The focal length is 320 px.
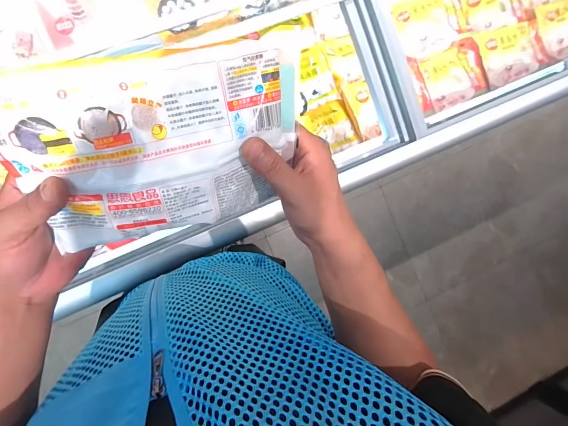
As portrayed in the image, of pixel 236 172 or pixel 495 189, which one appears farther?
pixel 495 189

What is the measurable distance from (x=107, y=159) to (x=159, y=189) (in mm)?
42

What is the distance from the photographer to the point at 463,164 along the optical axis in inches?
66.97

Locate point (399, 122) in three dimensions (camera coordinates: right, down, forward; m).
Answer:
(0.241, -0.193, 0.677)

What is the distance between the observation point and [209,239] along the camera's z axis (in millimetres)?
587

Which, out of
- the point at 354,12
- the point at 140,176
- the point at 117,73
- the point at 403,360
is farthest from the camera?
the point at 354,12

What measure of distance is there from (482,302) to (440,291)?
9.25 inches

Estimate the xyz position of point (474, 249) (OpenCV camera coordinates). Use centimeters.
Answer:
(93.2, 17.9, 160.7)

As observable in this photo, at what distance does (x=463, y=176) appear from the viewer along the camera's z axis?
172.6 cm

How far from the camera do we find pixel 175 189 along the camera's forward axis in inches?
9.65

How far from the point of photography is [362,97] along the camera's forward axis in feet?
2.875

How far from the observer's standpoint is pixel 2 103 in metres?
0.183

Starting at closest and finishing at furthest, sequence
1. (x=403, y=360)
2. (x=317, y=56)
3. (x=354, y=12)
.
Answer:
1. (x=403, y=360)
2. (x=354, y=12)
3. (x=317, y=56)

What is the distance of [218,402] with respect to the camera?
21.0 cm

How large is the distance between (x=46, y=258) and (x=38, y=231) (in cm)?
3.4

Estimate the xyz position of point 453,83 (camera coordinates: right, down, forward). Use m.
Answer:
(0.496, -0.382, 0.954)

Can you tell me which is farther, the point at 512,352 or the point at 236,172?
the point at 512,352

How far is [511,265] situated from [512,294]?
149 millimetres

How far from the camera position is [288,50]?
9.64 inches

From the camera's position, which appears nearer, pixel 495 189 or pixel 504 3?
pixel 504 3

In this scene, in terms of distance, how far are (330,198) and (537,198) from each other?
1.840 meters

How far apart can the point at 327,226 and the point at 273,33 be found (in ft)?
0.529

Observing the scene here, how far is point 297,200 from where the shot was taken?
26.9 centimetres
